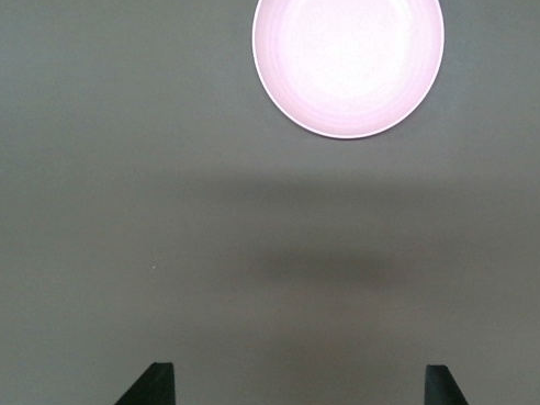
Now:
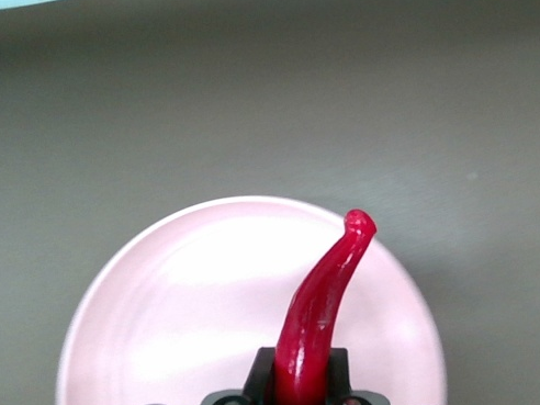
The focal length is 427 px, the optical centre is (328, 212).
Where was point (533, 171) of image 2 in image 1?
out of view
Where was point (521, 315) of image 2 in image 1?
[493, 44]
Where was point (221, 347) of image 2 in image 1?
[332, 26]
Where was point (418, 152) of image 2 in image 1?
out of view
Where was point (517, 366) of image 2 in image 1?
[482, 71]
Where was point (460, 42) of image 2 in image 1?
out of view
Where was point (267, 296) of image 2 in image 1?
[362, 2]
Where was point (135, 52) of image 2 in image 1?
out of view
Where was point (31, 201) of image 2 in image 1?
out of view
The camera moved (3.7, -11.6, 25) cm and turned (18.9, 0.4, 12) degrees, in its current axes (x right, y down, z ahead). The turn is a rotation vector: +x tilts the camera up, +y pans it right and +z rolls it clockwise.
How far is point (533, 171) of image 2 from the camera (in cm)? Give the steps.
In image 1: out of view, so can't triangulate
Depth: about 25.5 cm
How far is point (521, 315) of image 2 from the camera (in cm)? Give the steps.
In image 1: (493, 44)
Lens distortion: small
Corrected for the turn = (493, 44) rotated by (-18.9, -0.4, -12) degrees = (455, 165)
Disparity in y = 165 - 315 = -150 px
Pixels from centre = 165 - 212 = -47 px
Depth = (focal length * move down - pixels from centre * move ahead) / disparity = (427 * (-11.6) - (-47) * 25) / (-150) = (-4953.2 - (-1175)) / (-150) = -3778.2 / (-150) = 25.2 cm
